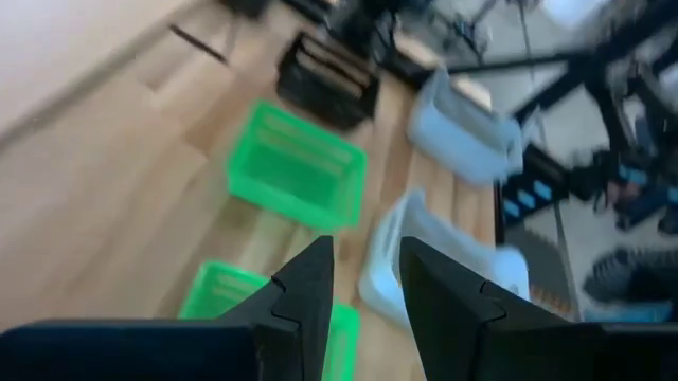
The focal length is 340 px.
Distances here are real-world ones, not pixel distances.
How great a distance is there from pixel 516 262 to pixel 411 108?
344 mm

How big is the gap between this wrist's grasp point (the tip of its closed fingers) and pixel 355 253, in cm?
32.8

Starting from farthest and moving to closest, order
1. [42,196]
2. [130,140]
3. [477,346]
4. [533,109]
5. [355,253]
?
[533,109] → [355,253] → [130,140] → [42,196] → [477,346]

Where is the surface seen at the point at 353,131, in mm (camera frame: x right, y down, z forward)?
(19, -98, 543)

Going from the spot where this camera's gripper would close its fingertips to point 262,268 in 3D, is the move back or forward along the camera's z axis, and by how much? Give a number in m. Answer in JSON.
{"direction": "forward", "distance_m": 0.258}

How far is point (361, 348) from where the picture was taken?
374mm

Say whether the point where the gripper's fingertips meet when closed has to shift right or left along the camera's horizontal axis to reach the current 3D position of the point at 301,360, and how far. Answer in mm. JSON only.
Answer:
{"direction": "left", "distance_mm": 17}

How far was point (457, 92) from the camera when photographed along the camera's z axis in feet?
2.136

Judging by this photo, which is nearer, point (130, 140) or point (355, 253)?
point (130, 140)

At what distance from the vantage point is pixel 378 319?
15.82 inches

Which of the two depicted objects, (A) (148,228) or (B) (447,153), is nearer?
(A) (148,228)

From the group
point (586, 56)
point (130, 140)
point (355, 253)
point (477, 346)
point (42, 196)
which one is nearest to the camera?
point (477, 346)

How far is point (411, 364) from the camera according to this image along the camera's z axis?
0.393 meters

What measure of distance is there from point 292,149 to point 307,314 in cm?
40.0

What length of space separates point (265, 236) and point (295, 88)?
8.85 inches

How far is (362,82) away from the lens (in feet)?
1.839

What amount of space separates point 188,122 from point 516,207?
77.2 cm

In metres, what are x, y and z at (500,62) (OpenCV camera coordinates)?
(0.291, -0.239, 0.623)

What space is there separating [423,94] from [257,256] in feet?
1.369

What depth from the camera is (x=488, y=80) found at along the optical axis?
0.708 m

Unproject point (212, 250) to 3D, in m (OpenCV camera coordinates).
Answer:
(-0.133, 0.058, 0.351)

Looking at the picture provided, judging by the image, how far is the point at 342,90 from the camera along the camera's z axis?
1.717 ft

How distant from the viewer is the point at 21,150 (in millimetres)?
314

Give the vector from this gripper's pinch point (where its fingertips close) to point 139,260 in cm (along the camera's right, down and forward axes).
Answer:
(-19.8, 4.3, 20.6)

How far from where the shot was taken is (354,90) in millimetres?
554

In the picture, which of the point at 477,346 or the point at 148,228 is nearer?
the point at 477,346

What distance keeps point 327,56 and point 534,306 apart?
535 mm
